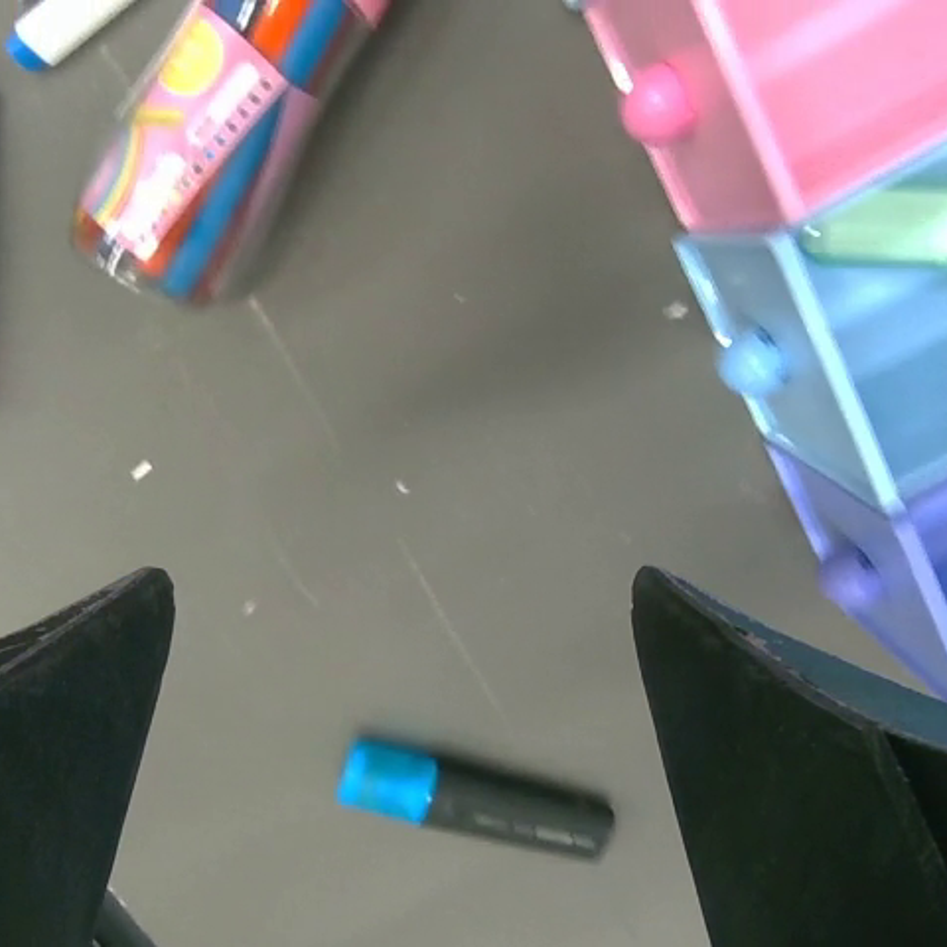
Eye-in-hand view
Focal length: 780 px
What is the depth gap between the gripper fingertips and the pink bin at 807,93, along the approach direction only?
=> 0.151 meters more.
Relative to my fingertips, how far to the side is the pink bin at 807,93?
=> That's 0.118 meters right.
